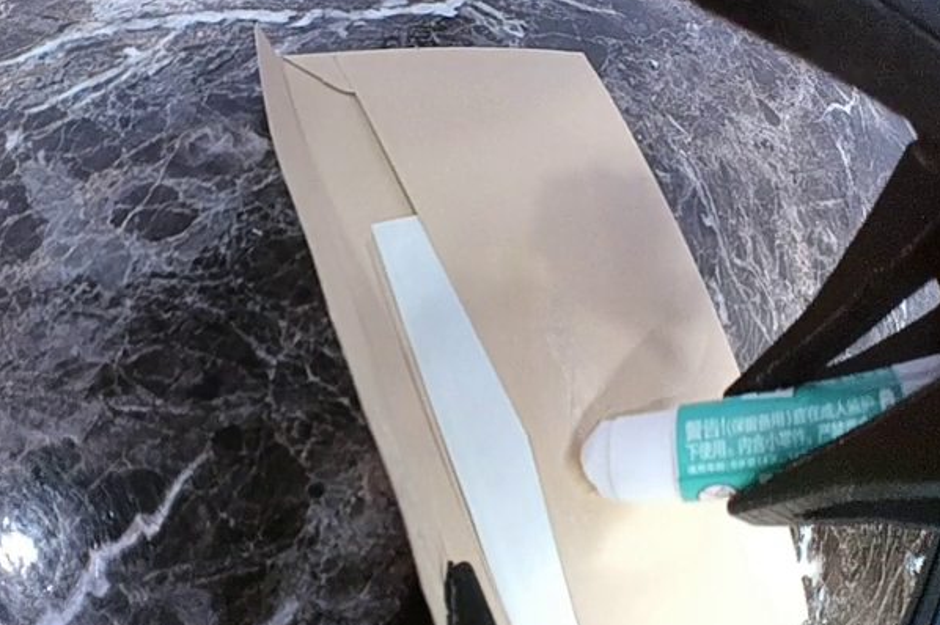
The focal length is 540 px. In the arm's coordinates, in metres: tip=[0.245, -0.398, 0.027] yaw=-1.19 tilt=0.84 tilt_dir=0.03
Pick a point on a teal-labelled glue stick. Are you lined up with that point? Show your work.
Teal-labelled glue stick: at (692, 453)
Going straight down, the gripper lands at: (422, 574)
Gap right in the image ≈ 0.050 m
Gap up in the image ≈ 0.023 m
Image right, in the arm's axes = (cos(yaw), sin(yaw)) = (cos(-1.19), sin(-1.19)) = (0.372, -0.928)
Image up, in the arm's axes = (-sin(yaw), cos(yaw)) = (0.928, 0.372)
Move = gap right × image right + gap up × image up = 0.050 × (0.372, -0.928) + 0.023 × (0.928, 0.372) = (0.040, -0.038) m
Target = tip + move = (0.245, -0.398) + (0.040, -0.038) = (0.285, -0.436) m
Length of the move = √(0.040² + (-0.038)²) = 0.055 m
Lined up (within 0.02 m)? 0.055 ≥ 0.02, so no
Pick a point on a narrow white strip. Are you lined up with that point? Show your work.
Narrow white strip: at (480, 423)
Going straight down, the gripper lands at: (422, 574)
Gap right in the image ≈ 0.013 m
Gap up in the image ≈ 0.033 m
Image right, in the arm's axes = (cos(yaw), sin(yaw)) = (cos(-1.19), sin(-1.19)) = (0.372, -0.928)
Image up, in the arm's axes = (-sin(yaw), cos(yaw)) = (0.928, 0.372)
Move = gap right × image right + gap up × image up = 0.013 × (0.372, -0.928) + 0.033 × (0.928, 0.372) = (0.035, 0.000) m
Target = tip + move = (0.245, -0.398) + (0.035, 0.000) = (0.280, -0.398) m
Length of the move = √(0.035² + 0.000²) = 0.035 m
Lined up (within 0.02 m)? 0.035 ≥ 0.02, so no
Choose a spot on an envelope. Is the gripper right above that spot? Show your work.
Envelope: at (506, 148)
Going straight down, the gripper lands at: (422, 574)
Gap right in the image ≈ 0.024 m
Gap up in the image ≈ 0.109 m
Image right, in the arm's axes = (cos(yaw), sin(yaw)) = (cos(-1.19), sin(-1.19)) = (0.372, -0.928)
Image up, in the arm's axes = (-sin(yaw), cos(yaw)) = (0.928, 0.372)
Move = gap right × image right + gap up × image up = 0.024 × (0.372, -0.928) + 0.109 × (0.928, 0.372) = (0.110, 0.018) m
Target = tip + move = (0.245, -0.398) + (0.110, 0.018) = (0.355, -0.380) m
Length of the move = √(0.110² + 0.018²) = 0.111 m
Lined up (within 0.02 m)? 0.111 ≥ 0.02, so no
